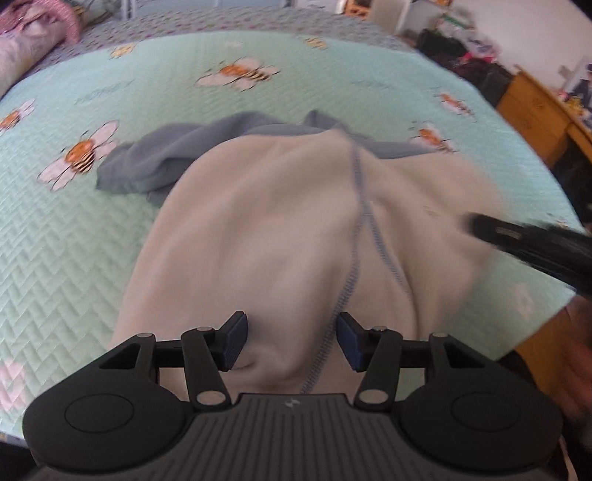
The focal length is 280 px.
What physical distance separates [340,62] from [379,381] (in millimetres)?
703

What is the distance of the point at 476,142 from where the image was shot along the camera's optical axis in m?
0.46

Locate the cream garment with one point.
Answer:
[266,229]

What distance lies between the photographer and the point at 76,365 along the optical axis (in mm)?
159

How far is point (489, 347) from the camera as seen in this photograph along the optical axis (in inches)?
8.52

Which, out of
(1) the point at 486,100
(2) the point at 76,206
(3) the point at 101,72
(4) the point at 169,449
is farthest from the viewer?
(1) the point at 486,100

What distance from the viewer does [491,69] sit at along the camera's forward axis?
93.4 cm

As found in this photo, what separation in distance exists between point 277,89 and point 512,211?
1.488ft

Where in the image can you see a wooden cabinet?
[533, 107]

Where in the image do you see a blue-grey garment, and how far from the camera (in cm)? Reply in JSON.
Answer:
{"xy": [147, 162], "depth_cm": 23.5}

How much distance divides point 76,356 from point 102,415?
0.601 ft

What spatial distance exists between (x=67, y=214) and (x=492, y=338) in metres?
0.48

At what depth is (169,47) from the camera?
50.8cm

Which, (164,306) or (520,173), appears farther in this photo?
(520,173)

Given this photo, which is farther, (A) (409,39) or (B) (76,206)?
(A) (409,39)

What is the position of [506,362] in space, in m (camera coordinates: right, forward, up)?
(0.232, 0.211, -0.120)

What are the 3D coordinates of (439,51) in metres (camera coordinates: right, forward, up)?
(0.974, 1.251, 1.313)

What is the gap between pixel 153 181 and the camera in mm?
245

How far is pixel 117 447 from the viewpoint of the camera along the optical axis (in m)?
0.04

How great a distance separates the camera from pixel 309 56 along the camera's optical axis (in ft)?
1.79
